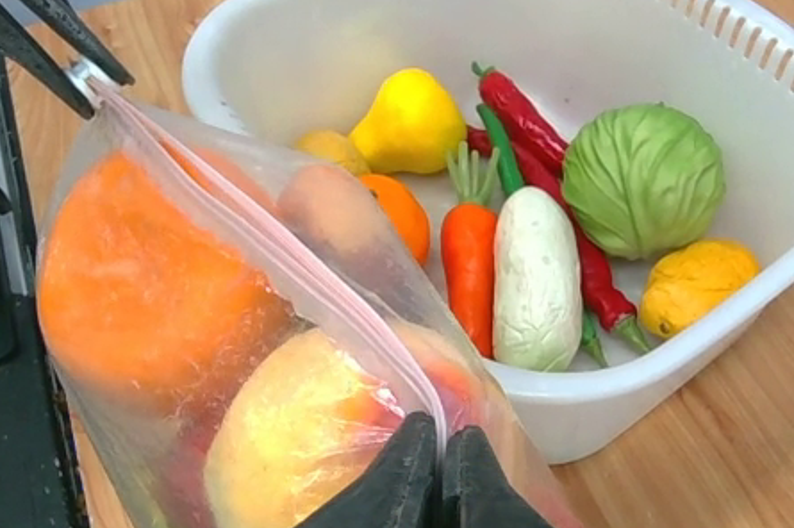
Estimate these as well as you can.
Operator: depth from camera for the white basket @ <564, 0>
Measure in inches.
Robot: About 20.7 in.
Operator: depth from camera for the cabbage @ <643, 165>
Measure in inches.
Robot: About 17.6 in.
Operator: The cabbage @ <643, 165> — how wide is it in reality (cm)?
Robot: About 9.4 cm.
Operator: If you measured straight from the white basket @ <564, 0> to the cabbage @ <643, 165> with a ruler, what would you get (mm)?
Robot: About 156 mm.
